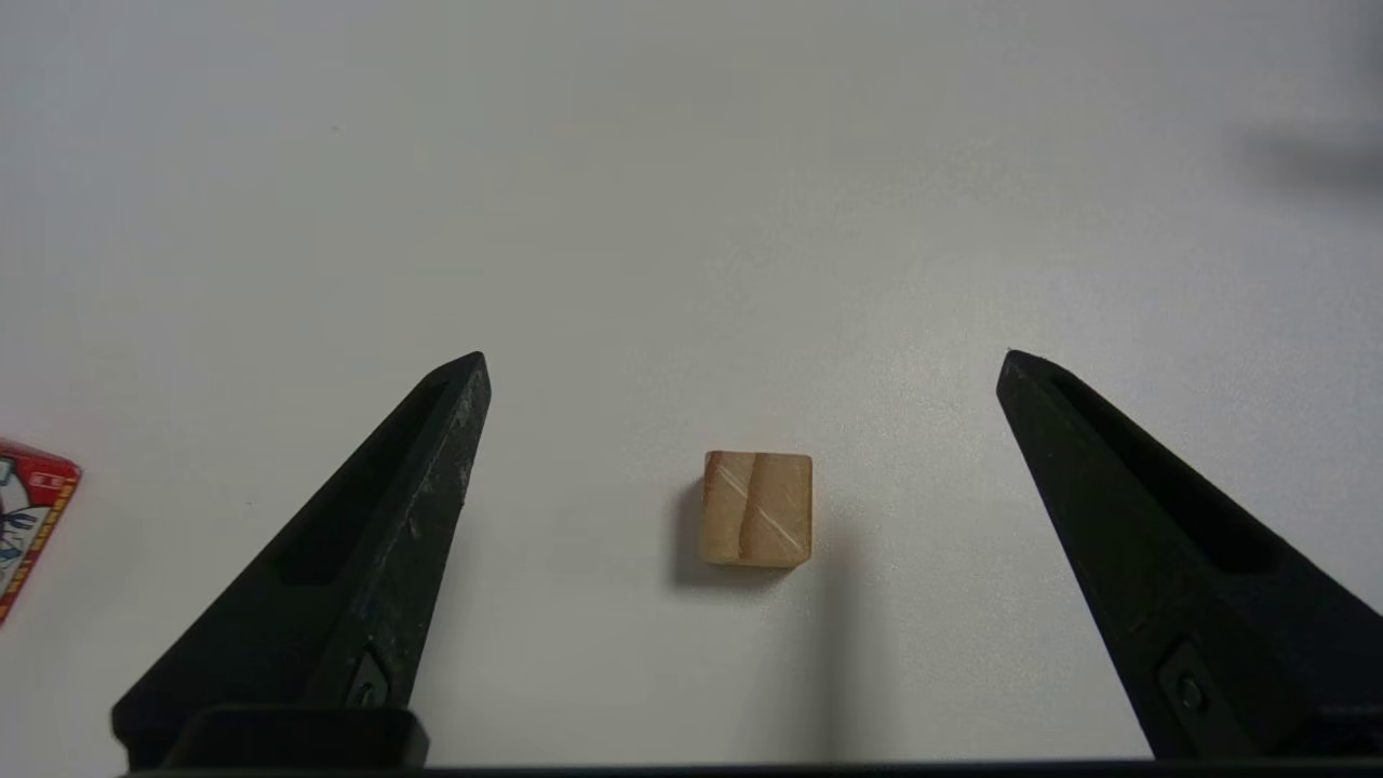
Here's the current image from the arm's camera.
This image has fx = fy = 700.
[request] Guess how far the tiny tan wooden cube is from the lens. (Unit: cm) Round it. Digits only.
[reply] 16
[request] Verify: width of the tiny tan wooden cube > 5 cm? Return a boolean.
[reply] False
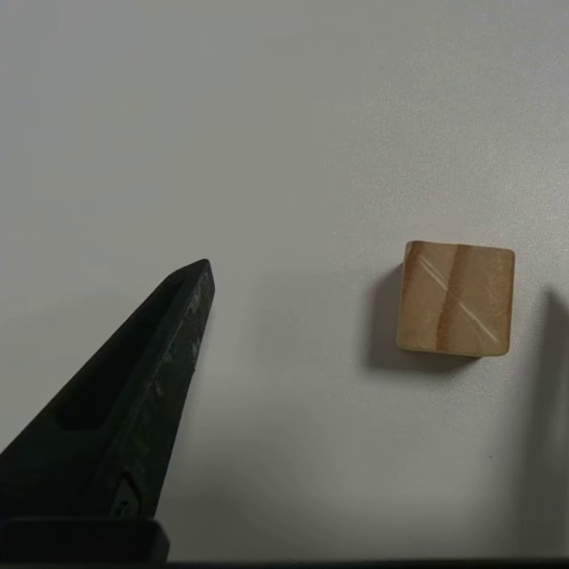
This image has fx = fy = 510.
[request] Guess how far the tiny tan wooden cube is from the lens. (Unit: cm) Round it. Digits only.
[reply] 12
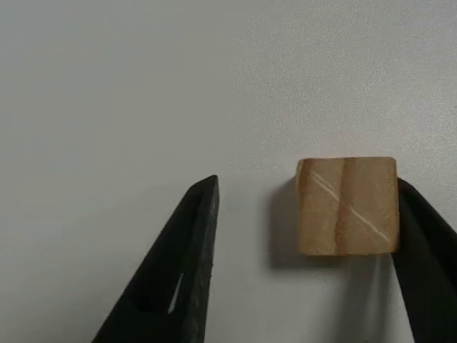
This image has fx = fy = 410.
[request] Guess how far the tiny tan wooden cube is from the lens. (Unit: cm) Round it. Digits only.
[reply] 10
